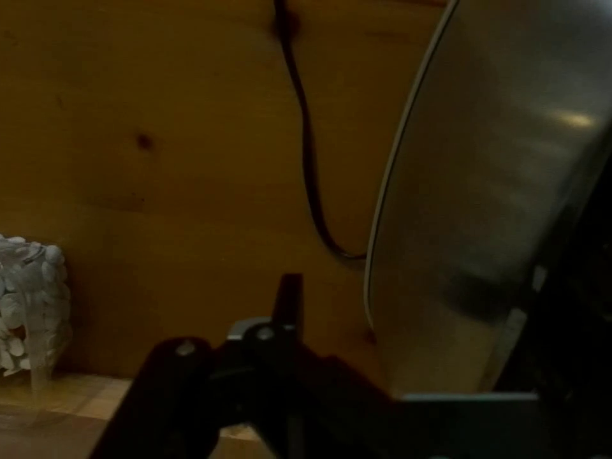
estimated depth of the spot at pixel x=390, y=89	0.285 metres
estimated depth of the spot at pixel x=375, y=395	0.088 metres
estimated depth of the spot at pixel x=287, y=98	0.296 metres
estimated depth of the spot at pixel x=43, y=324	0.349 metres
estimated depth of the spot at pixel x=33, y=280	0.339 metres
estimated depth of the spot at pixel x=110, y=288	0.367 metres
